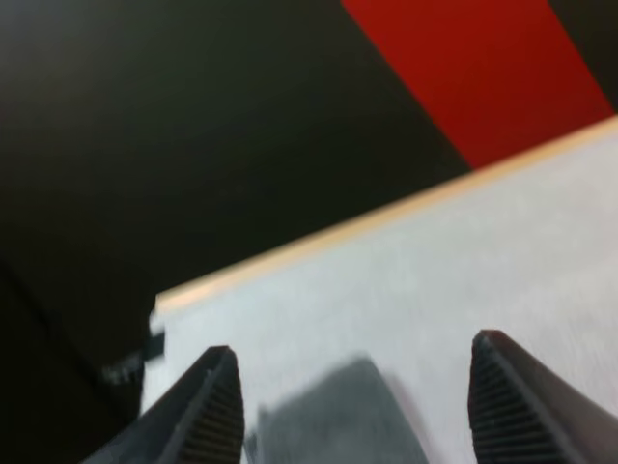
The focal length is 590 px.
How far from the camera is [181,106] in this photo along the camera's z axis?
1.056m

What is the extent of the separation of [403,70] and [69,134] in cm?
61.5

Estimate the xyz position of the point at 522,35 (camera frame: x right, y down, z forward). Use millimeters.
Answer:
(334, -343, 982)

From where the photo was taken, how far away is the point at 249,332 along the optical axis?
0.685 metres

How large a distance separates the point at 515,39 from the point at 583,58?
0.127 m

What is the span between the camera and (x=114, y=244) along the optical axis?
1.232m

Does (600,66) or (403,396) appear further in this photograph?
(600,66)

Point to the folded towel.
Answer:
(333, 416)

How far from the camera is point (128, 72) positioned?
3.344ft

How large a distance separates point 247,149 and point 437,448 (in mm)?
770

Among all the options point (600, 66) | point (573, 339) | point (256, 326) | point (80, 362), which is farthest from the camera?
point (80, 362)

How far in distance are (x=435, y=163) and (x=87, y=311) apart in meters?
0.835

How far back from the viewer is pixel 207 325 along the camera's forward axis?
737mm

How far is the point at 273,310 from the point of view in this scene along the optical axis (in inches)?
27.48

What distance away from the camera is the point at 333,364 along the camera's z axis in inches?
22.79

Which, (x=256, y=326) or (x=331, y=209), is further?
(x=331, y=209)

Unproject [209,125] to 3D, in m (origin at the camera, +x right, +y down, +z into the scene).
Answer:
(-0.205, -0.214, 1.078)

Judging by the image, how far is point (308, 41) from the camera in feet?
3.249
